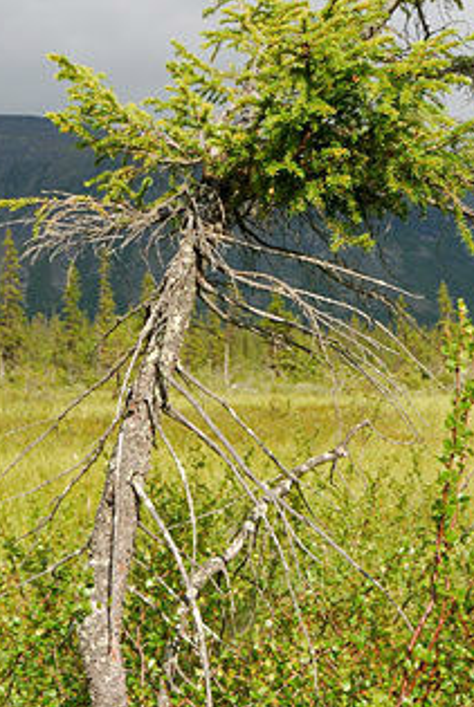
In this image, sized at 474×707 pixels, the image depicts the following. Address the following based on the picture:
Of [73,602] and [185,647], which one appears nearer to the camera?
[73,602]

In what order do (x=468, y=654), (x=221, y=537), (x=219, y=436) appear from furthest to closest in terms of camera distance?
(x=221, y=537)
(x=219, y=436)
(x=468, y=654)

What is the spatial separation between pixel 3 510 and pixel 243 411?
13.2m

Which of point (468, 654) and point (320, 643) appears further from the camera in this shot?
point (320, 643)

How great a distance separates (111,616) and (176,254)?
6.85ft

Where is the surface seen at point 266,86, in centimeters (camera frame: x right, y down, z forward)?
(17, -153, 427)

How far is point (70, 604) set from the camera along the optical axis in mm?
4698

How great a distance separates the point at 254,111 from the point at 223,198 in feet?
2.41

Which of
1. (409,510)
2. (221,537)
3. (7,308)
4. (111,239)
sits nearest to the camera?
(111,239)

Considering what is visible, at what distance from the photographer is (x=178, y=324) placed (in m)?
4.98

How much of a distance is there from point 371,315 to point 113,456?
1950mm

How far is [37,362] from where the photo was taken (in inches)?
3245

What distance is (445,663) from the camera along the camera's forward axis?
4.13 meters

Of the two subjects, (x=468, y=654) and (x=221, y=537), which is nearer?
(x=468, y=654)

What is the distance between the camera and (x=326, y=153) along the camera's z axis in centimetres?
453

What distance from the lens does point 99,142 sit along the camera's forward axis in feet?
16.3

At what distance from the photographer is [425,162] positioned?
4.53 meters

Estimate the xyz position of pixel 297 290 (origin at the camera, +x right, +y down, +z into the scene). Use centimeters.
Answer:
(39, -43, 501)

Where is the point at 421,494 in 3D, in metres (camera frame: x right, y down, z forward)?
(2.26, 1.61, 10.09)

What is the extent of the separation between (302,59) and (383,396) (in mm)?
2198

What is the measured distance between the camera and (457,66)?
5.50m

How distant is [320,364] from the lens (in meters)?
5.55

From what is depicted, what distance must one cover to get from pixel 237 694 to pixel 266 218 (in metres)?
3.01
